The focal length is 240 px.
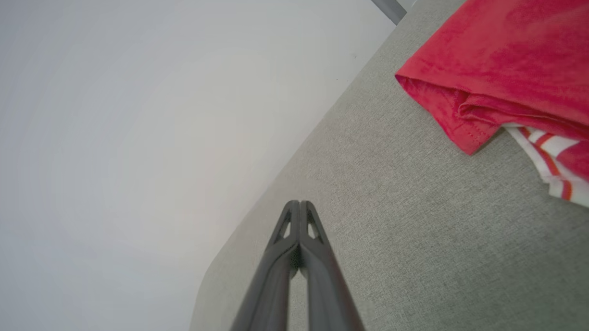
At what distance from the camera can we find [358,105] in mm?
318

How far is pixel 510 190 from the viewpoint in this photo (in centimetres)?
13.1

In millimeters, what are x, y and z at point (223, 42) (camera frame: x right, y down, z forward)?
(-161, -276, 556)

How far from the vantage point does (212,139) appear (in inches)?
26.19

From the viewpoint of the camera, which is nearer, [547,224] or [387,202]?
[547,224]

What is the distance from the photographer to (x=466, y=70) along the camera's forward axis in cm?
15.3

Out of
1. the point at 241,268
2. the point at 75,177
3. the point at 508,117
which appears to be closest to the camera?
the point at 508,117

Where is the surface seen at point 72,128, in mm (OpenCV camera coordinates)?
(-577, -95, 612)

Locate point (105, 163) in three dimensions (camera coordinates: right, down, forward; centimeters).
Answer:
(-52.5, -0.5, 65.3)

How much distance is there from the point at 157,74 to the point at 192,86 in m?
0.081

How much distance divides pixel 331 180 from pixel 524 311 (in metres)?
0.201

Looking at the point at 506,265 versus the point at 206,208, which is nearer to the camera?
the point at 506,265

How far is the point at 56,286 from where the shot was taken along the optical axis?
62.3 cm

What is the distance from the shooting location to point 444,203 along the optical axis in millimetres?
158

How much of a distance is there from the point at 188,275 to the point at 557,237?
2.769ft

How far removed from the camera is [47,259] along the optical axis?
0.621 metres

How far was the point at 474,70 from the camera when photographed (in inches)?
5.85

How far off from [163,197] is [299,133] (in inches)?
16.38

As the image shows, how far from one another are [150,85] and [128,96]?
2.51 inches

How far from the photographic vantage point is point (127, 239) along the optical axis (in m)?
0.687

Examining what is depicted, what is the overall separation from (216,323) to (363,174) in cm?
37.0

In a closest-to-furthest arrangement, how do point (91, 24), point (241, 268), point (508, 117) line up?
point (508, 117)
point (241, 268)
point (91, 24)

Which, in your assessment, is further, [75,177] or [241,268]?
[75,177]
